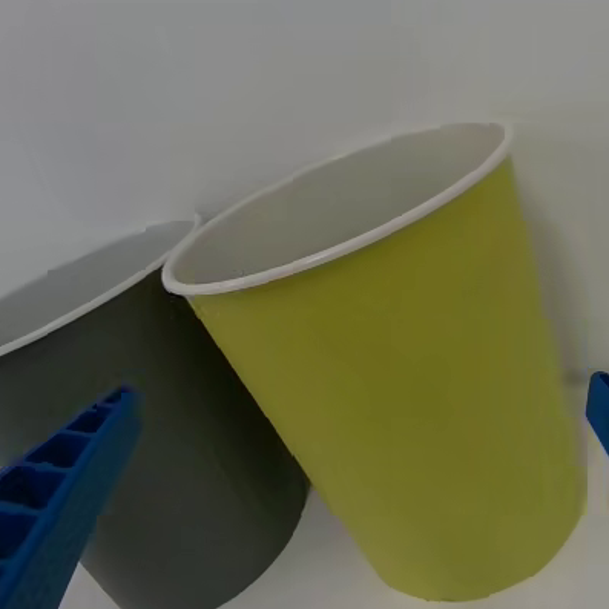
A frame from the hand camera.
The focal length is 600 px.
the green bin at (413, 451) tip-to-tip length (millimeters) = 282
nearest to cam (the green bin at (413, 451)|the gray bin at (183, 497)) = green bin
3D distance between the gray bin at (183, 497) and the green bin at (413, 451) (millimeters) = 168
the green bin at (413, 451) - width (millimeters) = 166
